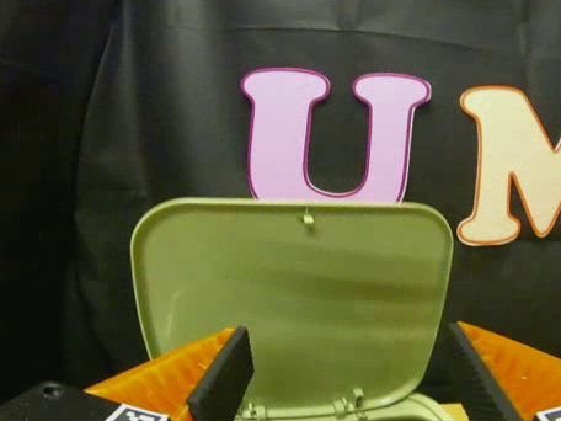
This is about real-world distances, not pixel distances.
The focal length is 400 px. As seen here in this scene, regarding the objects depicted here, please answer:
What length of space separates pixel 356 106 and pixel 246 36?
241 mm

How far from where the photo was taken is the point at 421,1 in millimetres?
535

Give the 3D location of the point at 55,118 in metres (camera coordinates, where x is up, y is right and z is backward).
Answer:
(0.162, -0.423, -0.615)

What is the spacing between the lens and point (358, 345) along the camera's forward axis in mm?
237

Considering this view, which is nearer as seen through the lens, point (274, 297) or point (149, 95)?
point (274, 297)

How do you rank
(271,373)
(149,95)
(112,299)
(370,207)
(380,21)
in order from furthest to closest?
1. (112,299)
2. (149,95)
3. (380,21)
4. (271,373)
5. (370,207)

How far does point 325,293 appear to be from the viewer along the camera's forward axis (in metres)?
0.219

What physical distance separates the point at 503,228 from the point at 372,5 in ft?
1.584

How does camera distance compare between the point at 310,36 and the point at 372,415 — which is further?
the point at 310,36

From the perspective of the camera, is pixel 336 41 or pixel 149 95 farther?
pixel 149 95

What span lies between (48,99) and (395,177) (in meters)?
0.621

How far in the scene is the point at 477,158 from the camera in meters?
0.552

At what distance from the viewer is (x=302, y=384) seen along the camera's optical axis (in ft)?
0.813

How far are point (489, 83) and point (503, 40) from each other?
0.324 ft

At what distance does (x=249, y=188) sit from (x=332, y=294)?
446mm

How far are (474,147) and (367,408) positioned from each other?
0.475 meters

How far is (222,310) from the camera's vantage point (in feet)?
0.709

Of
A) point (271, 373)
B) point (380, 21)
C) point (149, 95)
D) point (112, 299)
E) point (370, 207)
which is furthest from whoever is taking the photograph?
point (112, 299)

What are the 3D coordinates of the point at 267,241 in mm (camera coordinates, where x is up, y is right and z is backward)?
(-19, -7, -203)

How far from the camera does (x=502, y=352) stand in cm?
11.1

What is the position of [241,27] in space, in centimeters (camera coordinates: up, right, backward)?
(35.5, -8.0, -60.9)

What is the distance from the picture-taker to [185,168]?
26.68 inches

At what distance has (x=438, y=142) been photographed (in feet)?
1.847
